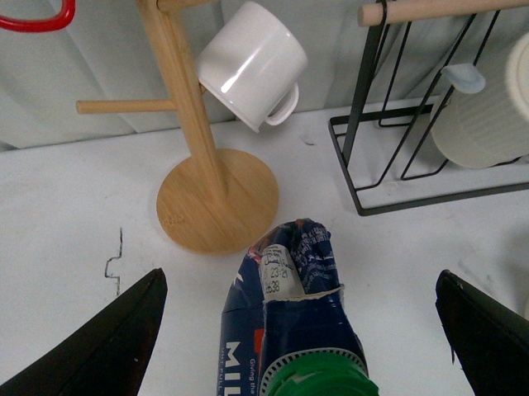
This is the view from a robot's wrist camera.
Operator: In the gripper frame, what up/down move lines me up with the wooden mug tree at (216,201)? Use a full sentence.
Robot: The TCP, moving up or down in the tool frame to center on the wooden mug tree at (216,201), needs to go 9.2 centimetres down.
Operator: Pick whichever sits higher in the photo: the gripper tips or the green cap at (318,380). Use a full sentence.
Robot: The gripper tips are higher in the photo.
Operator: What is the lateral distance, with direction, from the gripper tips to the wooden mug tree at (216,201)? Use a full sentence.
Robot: Taken left-right from the claw, the wooden mug tree at (216,201) is located 5.6 centimetres to the left.
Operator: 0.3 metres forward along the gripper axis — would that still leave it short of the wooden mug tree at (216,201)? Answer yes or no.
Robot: No
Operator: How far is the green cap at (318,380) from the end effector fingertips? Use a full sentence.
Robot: The separation between the fingertips and the green cap at (318,380) measures 3.4 centimetres.
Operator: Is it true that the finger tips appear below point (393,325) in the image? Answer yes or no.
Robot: No.
